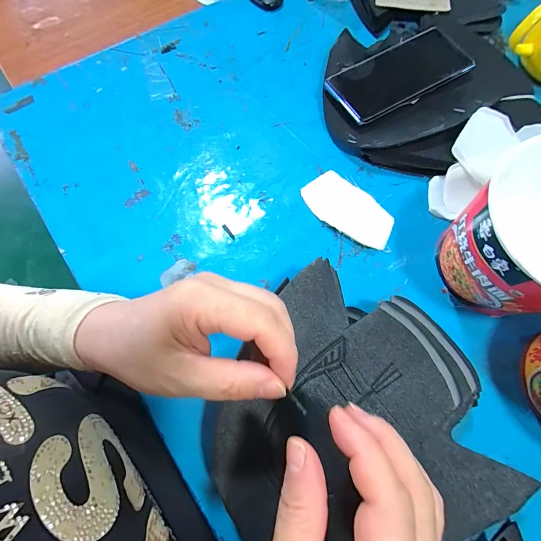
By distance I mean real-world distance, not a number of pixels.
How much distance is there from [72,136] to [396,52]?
15.05 inches

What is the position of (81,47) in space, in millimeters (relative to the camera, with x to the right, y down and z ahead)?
(-244, -287, 406)

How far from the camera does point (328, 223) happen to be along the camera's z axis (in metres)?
0.324

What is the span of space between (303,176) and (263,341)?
231 mm

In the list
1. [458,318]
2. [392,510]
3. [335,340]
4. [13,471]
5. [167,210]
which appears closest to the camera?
[392,510]

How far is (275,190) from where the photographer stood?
34.0 cm

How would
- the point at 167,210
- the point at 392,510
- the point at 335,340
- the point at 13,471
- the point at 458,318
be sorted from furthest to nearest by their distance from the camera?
the point at 167,210 > the point at 458,318 > the point at 335,340 > the point at 13,471 > the point at 392,510

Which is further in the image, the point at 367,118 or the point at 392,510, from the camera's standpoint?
the point at 367,118

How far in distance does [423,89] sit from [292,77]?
15.1 centimetres

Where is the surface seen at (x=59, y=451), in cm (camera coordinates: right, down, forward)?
(-11.0, 9.4, 16.4)

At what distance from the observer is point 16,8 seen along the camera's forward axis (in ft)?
1.431

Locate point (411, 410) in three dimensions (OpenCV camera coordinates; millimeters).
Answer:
(103, 102, 230)

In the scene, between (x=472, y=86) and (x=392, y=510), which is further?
(x=472, y=86)

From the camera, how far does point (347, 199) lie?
0.330m

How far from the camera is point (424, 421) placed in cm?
22.7

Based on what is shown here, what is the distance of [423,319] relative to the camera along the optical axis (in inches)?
10.03

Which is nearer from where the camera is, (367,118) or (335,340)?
(335,340)

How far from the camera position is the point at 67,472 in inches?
6.28

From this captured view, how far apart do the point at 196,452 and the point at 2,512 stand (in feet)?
0.469

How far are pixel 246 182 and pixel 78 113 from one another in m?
0.220

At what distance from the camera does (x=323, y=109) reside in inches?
14.39

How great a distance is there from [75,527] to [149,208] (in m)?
0.263

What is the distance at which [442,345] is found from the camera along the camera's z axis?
25.0 centimetres
